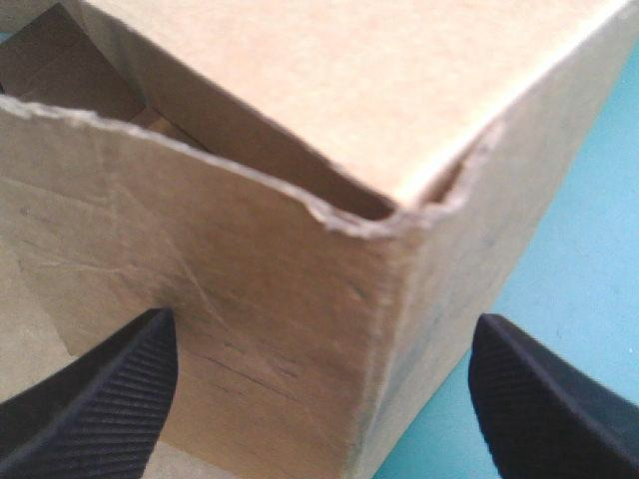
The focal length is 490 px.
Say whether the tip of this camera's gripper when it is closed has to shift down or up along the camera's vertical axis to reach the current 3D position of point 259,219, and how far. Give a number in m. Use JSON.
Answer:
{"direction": "up", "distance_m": 0.032}

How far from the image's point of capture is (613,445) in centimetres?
6.8

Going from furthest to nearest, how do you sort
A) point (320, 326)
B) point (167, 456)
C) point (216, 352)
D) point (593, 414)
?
point (167, 456)
point (216, 352)
point (320, 326)
point (593, 414)

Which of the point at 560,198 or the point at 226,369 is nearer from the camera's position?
the point at 226,369

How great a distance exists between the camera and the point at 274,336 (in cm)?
11.0

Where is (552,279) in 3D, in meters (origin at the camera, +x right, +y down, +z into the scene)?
(0.121, 0.033, 0.257)

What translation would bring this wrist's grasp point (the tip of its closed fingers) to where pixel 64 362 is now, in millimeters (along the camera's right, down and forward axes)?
(-139, 47, 148)

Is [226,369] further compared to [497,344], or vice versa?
[226,369]

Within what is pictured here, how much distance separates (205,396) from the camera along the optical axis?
15.1 cm

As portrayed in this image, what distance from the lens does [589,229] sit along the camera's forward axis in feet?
0.878

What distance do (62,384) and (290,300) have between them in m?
0.041

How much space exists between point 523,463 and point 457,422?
14.6 centimetres

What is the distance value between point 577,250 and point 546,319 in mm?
43

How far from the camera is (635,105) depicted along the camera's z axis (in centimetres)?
30.1

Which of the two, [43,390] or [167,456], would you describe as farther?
[167,456]

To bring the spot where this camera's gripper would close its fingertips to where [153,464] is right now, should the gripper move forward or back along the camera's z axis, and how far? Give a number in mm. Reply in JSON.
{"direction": "forward", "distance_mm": 110}

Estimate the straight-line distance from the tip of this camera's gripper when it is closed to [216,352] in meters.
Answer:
0.029

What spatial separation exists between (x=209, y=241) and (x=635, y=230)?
25.3cm

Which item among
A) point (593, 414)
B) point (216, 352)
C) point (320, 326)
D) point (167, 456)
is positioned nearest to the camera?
point (593, 414)

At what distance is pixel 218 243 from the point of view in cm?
9.6

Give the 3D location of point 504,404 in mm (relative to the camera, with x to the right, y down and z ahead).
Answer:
(38, 39, 102)

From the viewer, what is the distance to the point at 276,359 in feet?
0.381

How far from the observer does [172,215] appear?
9.6cm

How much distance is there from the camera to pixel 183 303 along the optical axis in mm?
119

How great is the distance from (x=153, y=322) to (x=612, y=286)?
23.5 centimetres

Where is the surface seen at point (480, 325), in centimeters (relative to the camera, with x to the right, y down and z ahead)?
(3.8, 2.5, 11.5)
